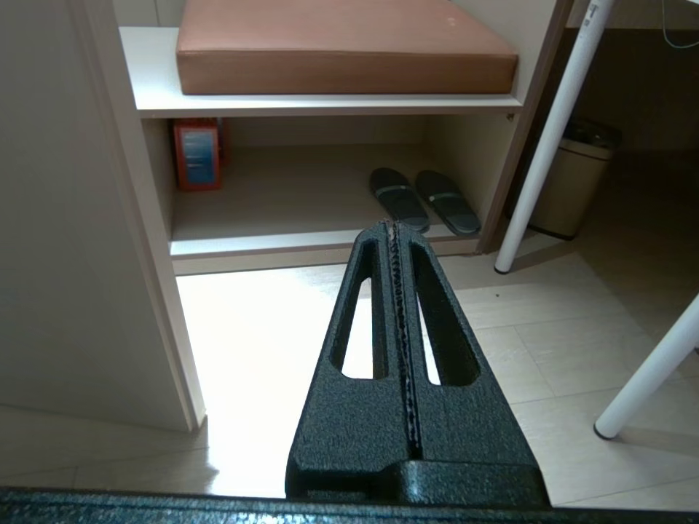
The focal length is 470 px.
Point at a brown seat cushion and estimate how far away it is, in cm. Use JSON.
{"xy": [342, 44], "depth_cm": 92.1}
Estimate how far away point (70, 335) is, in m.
0.691
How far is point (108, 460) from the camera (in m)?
0.816
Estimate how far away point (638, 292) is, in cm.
122.0
